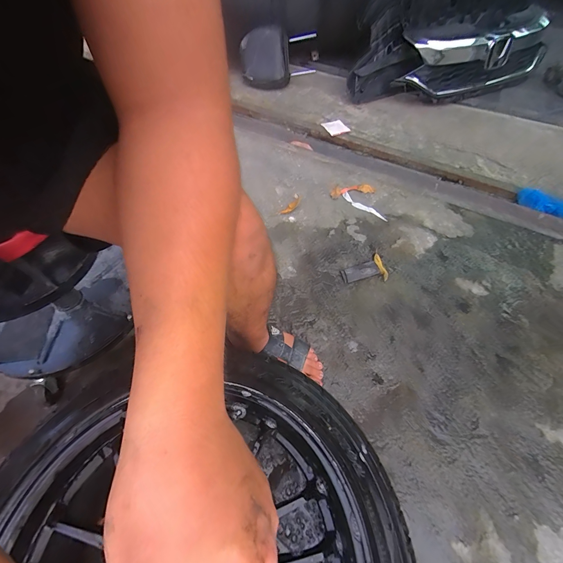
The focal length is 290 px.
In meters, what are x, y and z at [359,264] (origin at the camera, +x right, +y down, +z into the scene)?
(0.240, -0.052, 0.889)

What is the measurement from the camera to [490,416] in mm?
682

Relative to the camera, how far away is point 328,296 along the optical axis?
2.718 feet

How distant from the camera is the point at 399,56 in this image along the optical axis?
149.5cm

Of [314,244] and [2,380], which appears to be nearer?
[2,380]

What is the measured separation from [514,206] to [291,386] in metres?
1.251

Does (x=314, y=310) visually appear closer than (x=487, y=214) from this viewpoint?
Yes

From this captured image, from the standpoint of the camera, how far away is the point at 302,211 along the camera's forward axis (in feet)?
3.319

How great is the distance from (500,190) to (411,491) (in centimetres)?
123.0

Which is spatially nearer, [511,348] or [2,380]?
[2,380]

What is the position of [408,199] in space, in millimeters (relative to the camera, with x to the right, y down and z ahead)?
(491, -316, 1119)

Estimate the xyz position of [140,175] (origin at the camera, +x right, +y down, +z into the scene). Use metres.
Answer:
(-0.096, -0.072, 0.197)

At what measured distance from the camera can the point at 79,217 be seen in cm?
34.1

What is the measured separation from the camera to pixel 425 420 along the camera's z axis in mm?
665

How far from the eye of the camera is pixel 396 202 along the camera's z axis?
43.39 inches

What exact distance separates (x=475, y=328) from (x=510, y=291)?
21.4 centimetres

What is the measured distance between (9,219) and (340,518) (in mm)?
585

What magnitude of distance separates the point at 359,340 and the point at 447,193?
809mm

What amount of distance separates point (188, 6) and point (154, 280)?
167 millimetres

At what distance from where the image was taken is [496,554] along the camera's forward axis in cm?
55.4

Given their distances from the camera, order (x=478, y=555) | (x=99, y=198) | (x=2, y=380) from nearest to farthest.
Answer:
(x=99, y=198) < (x=478, y=555) < (x=2, y=380)

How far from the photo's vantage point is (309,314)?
0.789 m

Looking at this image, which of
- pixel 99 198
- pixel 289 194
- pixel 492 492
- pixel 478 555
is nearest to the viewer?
pixel 99 198
